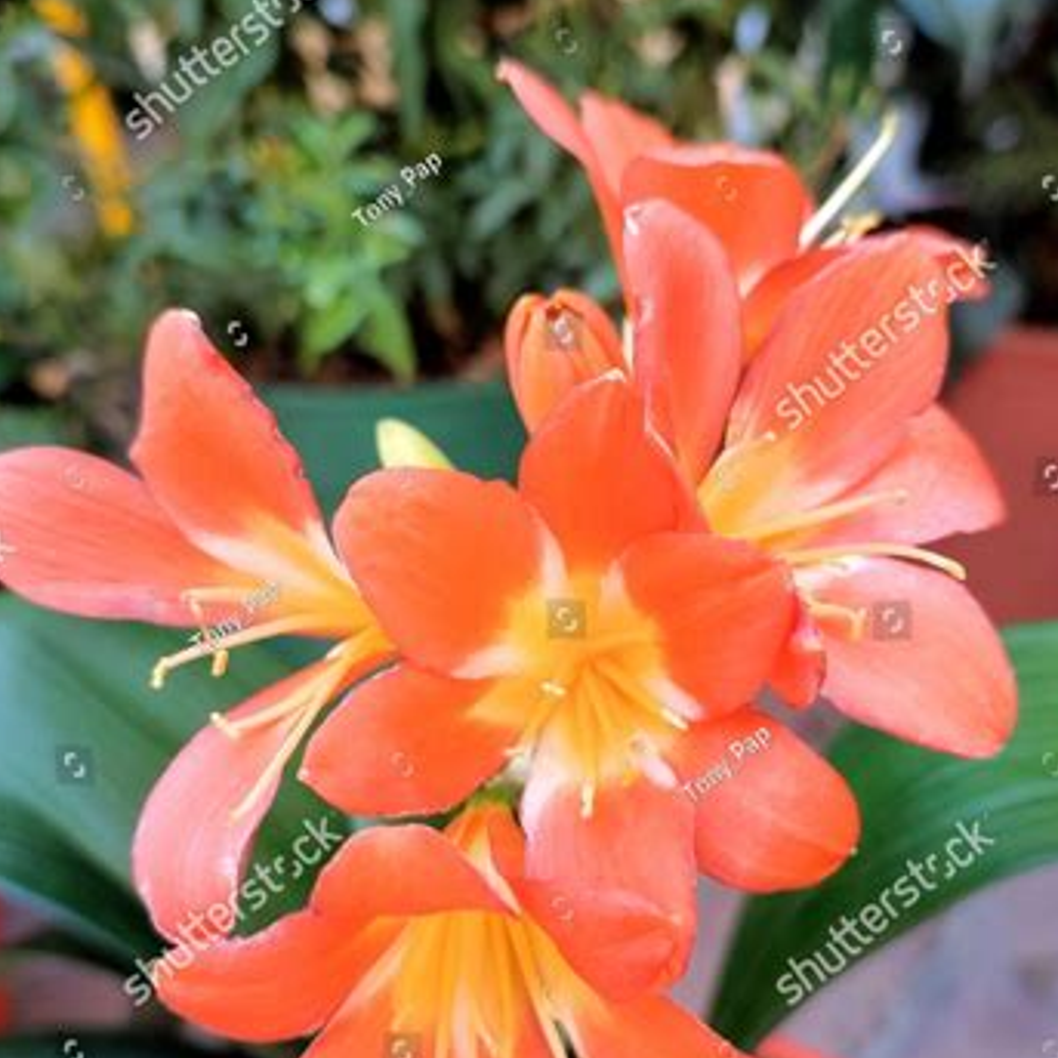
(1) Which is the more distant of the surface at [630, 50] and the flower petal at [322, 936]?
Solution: surface at [630, 50]
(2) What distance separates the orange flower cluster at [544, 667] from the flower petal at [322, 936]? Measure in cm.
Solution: 5.2
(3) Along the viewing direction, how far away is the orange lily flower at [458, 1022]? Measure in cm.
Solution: 41.0
